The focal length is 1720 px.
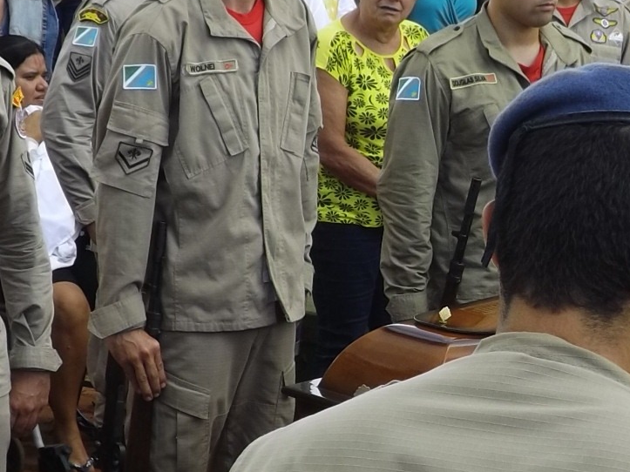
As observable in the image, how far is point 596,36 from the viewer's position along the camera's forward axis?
5542mm

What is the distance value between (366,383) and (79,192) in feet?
7.01

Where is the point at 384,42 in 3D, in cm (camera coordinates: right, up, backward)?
(23, 63, -558)

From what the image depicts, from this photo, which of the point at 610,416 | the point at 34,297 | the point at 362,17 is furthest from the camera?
the point at 362,17

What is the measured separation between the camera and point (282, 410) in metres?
4.28

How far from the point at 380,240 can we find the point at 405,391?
401 cm

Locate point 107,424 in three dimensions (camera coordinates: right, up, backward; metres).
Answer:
(-0.50, -0.46, -4.21)

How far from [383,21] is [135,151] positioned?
176 cm

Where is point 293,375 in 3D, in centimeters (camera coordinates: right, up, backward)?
(-5, -35, -437)

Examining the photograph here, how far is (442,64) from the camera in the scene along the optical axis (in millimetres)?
4699

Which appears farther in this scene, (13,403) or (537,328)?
(13,403)

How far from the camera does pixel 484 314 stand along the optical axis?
4.06 metres

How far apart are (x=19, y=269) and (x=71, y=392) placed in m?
2.01

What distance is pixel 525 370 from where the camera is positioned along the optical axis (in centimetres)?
147

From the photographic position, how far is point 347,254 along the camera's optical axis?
545 cm

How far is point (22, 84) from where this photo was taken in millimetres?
5941

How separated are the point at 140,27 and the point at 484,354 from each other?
2.58 m

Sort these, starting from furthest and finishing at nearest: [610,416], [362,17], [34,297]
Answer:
1. [362,17]
2. [34,297]
3. [610,416]

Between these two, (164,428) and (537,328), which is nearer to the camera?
(537,328)

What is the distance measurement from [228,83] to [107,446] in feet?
3.04

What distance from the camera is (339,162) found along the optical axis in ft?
17.7

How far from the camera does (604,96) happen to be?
154 centimetres
